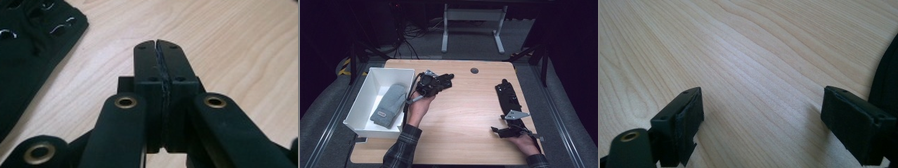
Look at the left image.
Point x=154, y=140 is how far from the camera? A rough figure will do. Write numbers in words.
Nine centimetres.
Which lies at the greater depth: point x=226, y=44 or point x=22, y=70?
Point x=226, y=44.
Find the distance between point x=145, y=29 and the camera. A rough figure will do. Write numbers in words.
Twenty-eight centimetres.
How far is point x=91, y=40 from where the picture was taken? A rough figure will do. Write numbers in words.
Twenty-seven centimetres.
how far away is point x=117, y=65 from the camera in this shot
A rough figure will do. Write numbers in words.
Twenty-six centimetres.
